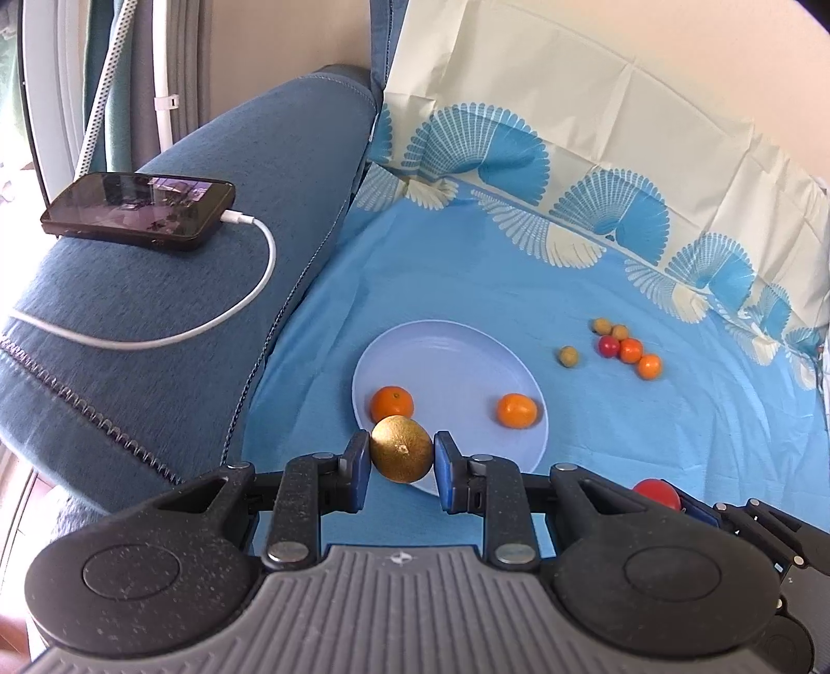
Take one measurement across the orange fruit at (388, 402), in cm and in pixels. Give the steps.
Actual span ≈ 3.8 cm
Opposite edges: (369, 406), (412, 399)
Span in the image = √((412 - 369)² + (406 - 399)²) = 44 px
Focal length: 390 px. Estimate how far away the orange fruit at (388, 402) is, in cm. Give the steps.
Depth = focal length × actual span / span in the image = 390 × 3.8 / 44 = 33.7 cm
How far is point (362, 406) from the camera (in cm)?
33.5
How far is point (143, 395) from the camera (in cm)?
17.3
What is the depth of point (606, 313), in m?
0.53
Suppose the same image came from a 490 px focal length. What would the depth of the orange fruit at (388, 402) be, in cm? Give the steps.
Depth = focal length × actual span / span in the image = 490 × 3.8 / 44 = 42.3 cm
